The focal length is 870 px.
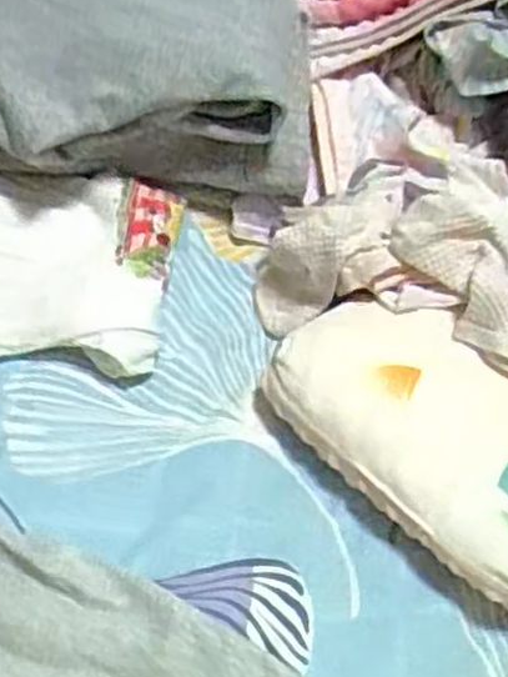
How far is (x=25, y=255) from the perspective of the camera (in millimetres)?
643

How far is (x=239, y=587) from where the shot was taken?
547mm

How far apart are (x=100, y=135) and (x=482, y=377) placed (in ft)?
0.999

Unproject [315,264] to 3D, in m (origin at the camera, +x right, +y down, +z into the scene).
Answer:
(0.044, -0.049, 0.637)

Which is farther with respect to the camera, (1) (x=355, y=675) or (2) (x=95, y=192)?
(2) (x=95, y=192)

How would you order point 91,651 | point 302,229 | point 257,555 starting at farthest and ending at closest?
point 302,229
point 257,555
point 91,651

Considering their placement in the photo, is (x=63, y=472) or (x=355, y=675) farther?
(x=63, y=472)

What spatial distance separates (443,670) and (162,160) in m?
0.405

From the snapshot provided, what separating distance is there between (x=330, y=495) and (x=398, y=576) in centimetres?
7.3

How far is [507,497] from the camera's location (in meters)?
0.518

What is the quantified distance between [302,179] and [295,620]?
1.072 ft

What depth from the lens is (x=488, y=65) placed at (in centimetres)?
69.5

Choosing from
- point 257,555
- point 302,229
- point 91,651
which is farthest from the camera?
point 302,229

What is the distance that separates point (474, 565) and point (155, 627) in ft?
0.653

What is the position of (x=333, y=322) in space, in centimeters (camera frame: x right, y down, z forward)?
(5.7, -0.8, 62.0)

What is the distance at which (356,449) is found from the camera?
0.556 meters

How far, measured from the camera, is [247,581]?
1.802 feet

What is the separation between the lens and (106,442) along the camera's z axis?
60.5 centimetres

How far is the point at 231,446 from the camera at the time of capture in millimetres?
611

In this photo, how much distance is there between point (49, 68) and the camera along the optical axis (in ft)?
2.027

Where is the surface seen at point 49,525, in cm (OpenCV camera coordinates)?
(-13.6, 12.6, 57.6)

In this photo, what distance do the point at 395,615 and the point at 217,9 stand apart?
0.426 metres
